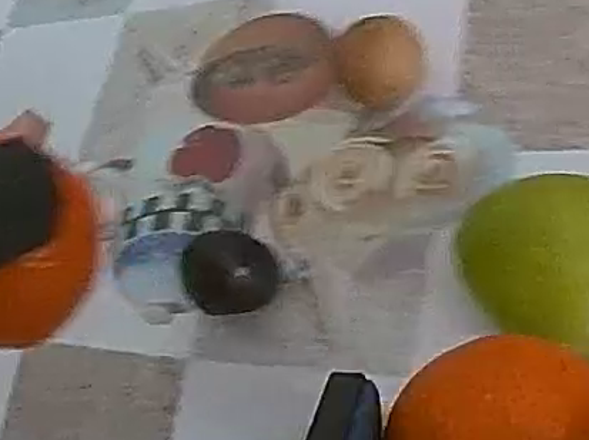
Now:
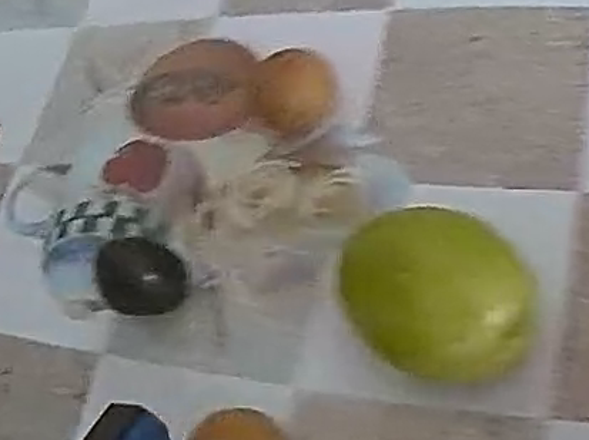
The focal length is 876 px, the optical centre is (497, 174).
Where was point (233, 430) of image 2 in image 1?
hidden
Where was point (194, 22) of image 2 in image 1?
out of view
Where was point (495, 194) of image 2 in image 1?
out of view
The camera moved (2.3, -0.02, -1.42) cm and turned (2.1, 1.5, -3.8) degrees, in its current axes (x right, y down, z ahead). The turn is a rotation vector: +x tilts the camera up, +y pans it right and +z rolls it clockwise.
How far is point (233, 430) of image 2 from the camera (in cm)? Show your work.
In image 1: hidden, so can't triangulate
Depth: about 19.3 cm
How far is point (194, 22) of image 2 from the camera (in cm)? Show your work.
In image 1: out of view, so can't triangulate
Depth: about 29.5 cm
